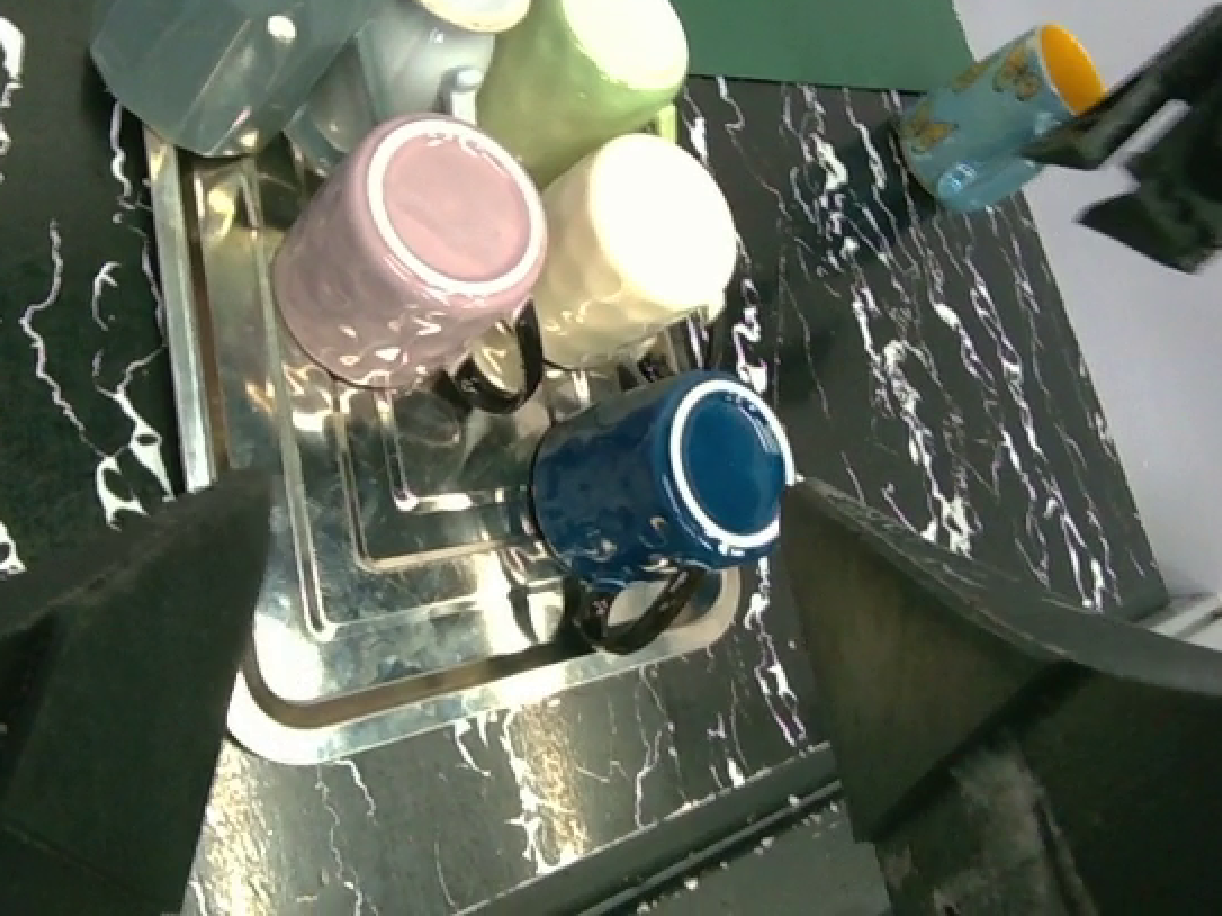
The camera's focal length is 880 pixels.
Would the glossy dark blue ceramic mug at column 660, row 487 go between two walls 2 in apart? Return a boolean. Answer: false
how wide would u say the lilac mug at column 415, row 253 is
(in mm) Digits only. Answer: 99
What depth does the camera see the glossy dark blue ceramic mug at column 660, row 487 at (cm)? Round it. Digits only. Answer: 34
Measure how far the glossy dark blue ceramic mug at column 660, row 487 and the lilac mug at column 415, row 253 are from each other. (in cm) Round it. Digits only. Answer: 13
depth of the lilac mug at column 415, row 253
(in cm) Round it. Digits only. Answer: 31
